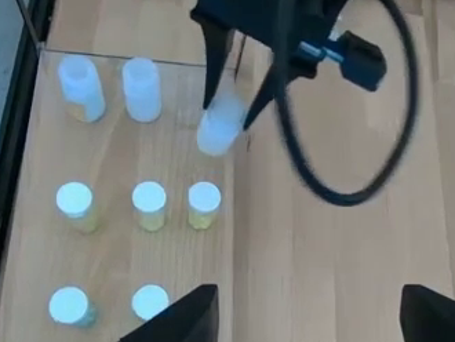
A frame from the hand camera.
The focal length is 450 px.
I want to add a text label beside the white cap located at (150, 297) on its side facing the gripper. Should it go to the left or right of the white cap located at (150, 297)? right
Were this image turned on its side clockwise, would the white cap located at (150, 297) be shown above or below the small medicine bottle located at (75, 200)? below
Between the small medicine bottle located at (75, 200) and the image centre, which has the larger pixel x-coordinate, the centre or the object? the centre
